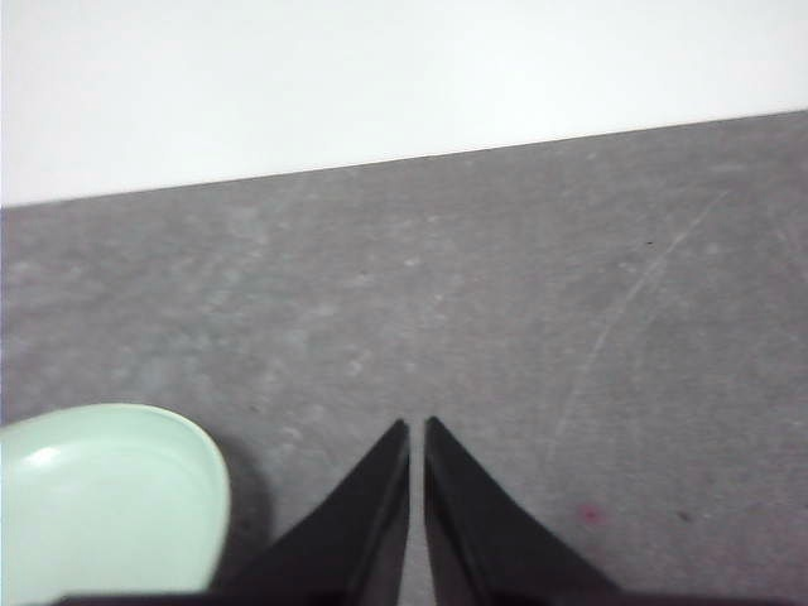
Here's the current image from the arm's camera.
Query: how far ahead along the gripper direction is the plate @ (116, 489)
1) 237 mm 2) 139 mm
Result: 2)
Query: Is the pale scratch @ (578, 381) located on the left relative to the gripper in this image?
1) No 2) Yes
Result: 1)
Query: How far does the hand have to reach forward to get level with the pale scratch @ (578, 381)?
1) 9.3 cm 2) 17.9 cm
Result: 2)
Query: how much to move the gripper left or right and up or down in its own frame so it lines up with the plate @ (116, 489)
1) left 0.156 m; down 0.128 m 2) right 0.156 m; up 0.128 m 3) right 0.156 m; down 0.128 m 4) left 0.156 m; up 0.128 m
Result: 1)
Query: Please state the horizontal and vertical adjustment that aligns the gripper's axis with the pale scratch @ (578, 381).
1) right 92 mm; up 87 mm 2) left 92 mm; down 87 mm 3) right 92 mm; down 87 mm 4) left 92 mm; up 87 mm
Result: 3)
